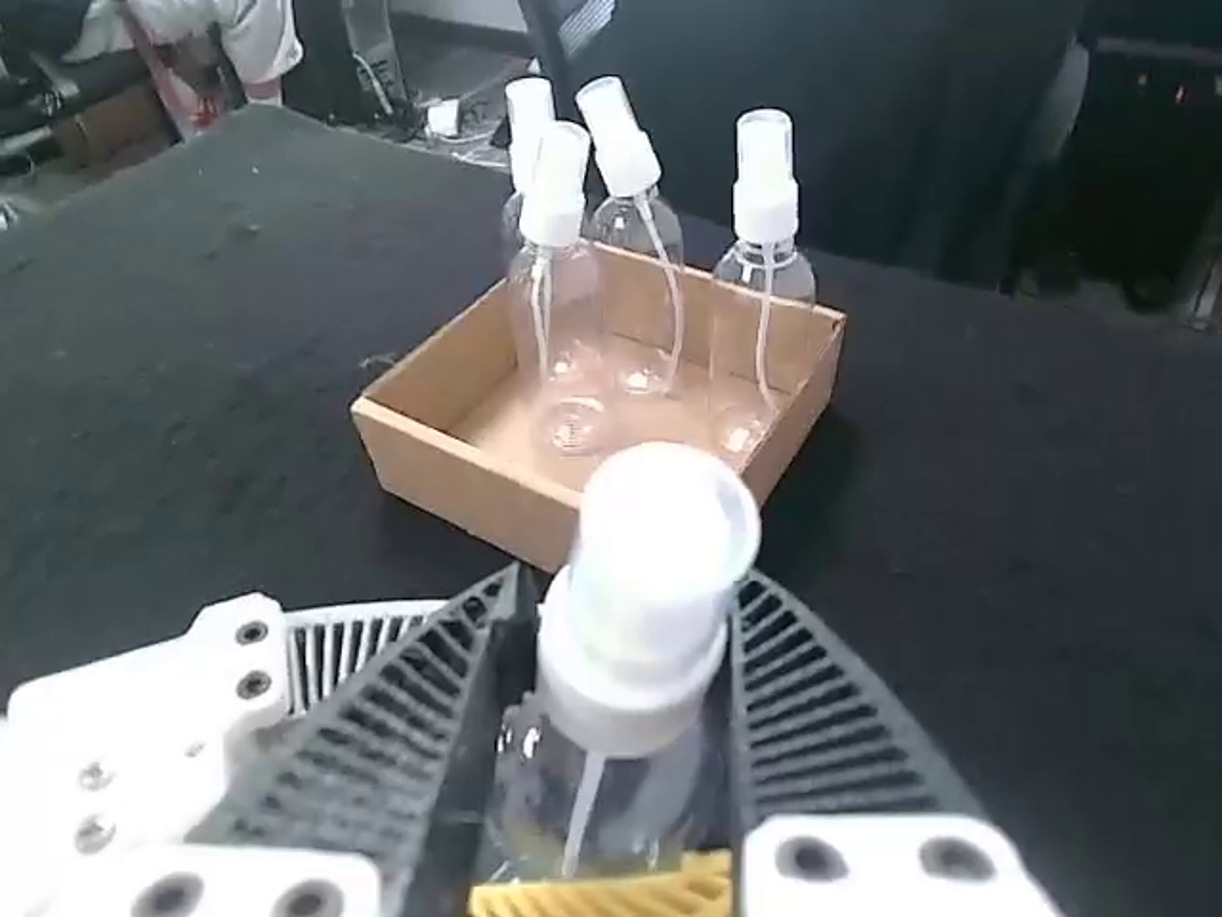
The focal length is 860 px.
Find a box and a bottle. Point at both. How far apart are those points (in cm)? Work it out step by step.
Box: at (455, 373), depth ≈ 36.8 cm
Bottle: at (760, 354), depth ≈ 34.8 cm
Offset across the image ≈ 12.6 cm
Depth offset = 36.8 - 34.8 = 2.0 cm
Straight-line distance = sqrt(offset across the image^2 + depth offset^2) = sqrt(12.6^2 + 2.0^2) = 12.8 cm
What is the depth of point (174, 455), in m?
0.386
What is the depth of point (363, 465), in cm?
37.3
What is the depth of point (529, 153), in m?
0.319
